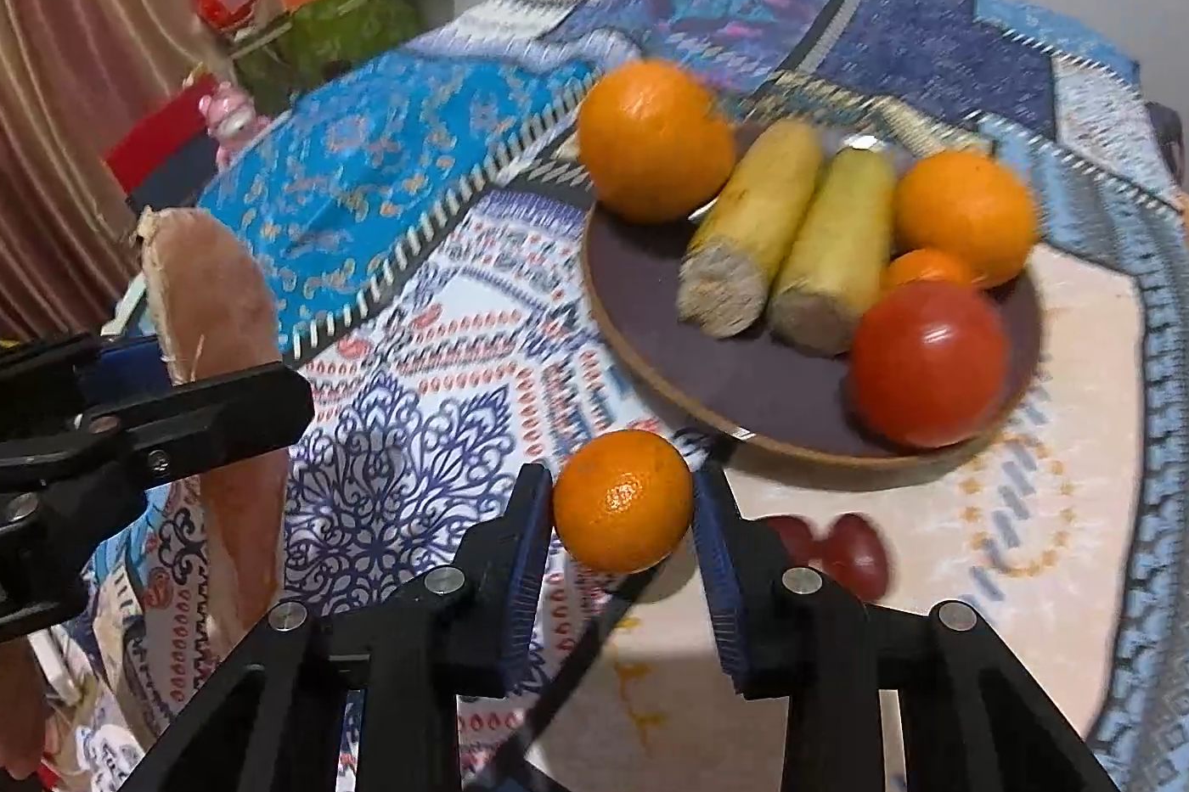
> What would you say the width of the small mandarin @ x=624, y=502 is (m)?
0.028 m, roughly.
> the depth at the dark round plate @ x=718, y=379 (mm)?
Close to 165 mm.
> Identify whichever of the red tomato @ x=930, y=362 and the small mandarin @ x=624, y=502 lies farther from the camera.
It's the red tomato.
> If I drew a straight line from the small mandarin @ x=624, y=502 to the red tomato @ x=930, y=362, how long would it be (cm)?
Somewhere around 8.6 cm.
